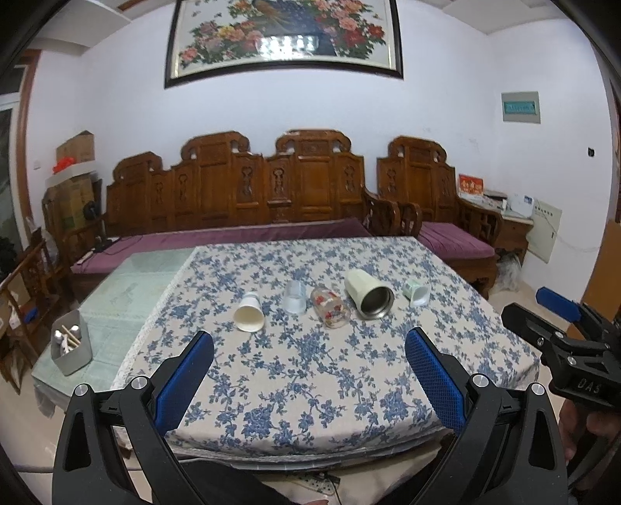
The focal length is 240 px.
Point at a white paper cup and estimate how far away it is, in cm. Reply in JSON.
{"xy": [249, 314], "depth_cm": 50.4}
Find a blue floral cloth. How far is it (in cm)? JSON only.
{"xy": [311, 373], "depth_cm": 41.6}
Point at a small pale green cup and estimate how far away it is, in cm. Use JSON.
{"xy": [416, 292], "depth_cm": 57.9}
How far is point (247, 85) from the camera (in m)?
1.294
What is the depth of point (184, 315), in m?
0.556
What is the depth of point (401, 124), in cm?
147.5
